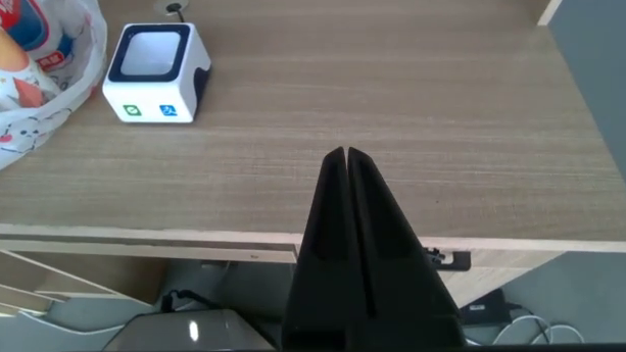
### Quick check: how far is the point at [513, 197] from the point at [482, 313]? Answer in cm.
roughly 80.5 cm

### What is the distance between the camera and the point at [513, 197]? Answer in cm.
roughly 36.1 cm

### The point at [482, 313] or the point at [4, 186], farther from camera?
the point at [482, 313]

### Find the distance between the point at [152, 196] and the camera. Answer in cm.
roughly 36.9 cm

